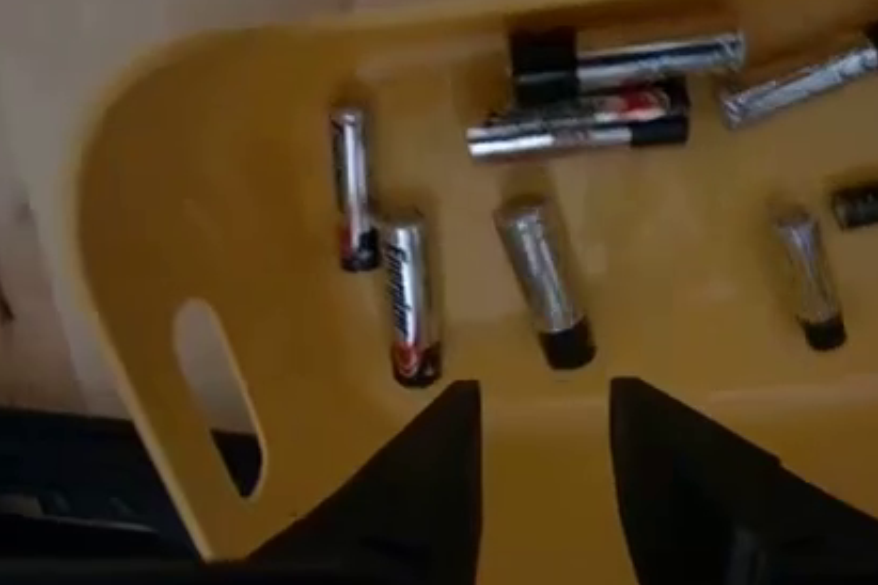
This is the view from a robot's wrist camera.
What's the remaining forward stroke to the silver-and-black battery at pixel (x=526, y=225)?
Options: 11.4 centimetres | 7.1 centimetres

7.1 centimetres

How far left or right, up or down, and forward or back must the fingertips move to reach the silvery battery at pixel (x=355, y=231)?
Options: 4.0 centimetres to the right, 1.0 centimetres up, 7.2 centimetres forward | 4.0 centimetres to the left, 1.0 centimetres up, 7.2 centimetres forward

4.0 centimetres to the left, 1.0 centimetres up, 7.2 centimetres forward

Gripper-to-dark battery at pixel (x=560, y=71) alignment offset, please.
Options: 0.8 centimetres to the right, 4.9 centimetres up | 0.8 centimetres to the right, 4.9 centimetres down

0.8 centimetres to the right, 4.9 centimetres up

